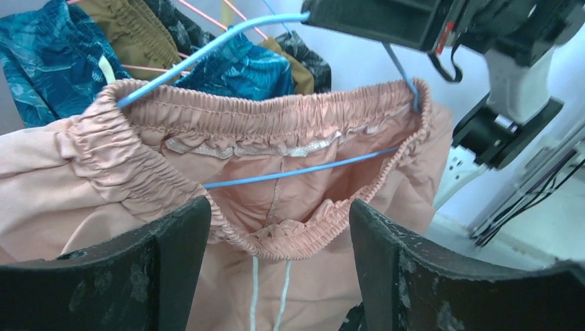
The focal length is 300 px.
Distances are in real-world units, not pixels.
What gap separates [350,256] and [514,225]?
2.425ft

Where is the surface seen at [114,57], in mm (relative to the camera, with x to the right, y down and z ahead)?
(-232, -143, 385)

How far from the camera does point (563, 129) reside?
0.605 metres

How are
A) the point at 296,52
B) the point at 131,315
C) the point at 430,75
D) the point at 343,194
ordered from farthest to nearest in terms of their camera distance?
the point at 430,75 → the point at 296,52 → the point at 343,194 → the point at 131,315

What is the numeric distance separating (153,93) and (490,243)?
2.977 feet

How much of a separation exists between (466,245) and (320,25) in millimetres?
797

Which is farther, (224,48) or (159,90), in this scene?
(224,48)

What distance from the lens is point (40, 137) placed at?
0.155 metres

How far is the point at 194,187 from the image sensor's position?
0.186 metres

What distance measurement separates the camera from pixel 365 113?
0.248 metres

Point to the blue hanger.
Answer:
(296,172)

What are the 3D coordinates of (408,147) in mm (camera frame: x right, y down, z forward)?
(100, -17, 255)

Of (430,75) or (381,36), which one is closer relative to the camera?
(381,36)

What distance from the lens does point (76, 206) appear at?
16.7 cm

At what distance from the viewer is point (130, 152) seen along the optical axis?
158mm

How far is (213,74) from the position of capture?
1.371 feet

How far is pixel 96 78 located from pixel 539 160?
856 millimetres

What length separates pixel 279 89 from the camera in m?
0.448
